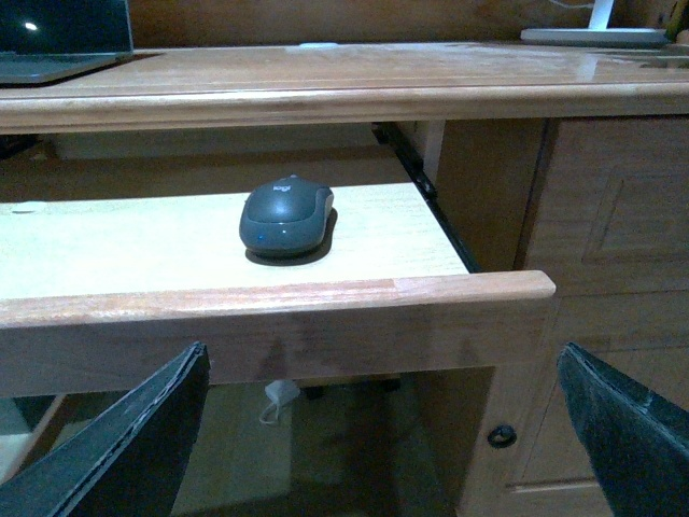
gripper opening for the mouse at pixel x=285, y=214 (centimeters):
5.4
